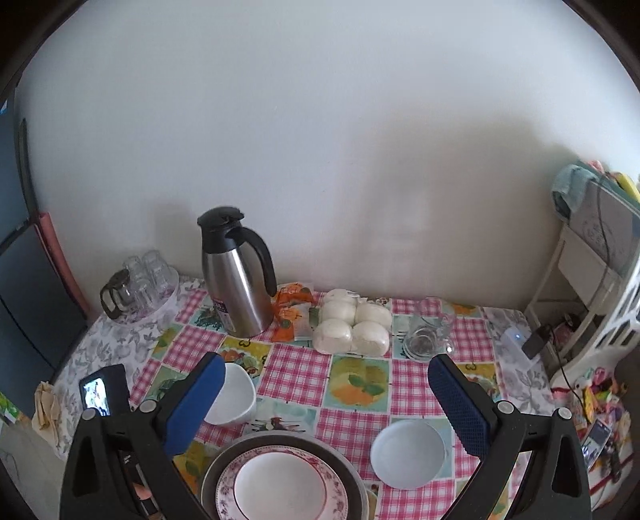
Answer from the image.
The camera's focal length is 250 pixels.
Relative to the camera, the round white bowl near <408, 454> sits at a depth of 29.4 cm.
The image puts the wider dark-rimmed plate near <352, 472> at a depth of 25.6 cm.
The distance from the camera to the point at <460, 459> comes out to 28.7 cm.
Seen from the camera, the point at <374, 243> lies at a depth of 55.9 cm.
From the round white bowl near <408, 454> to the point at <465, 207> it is 49.7 cm.
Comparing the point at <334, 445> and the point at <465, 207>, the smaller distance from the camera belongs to the point at <334, 445>.
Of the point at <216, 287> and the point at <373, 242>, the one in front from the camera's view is the point at <216, 287>.
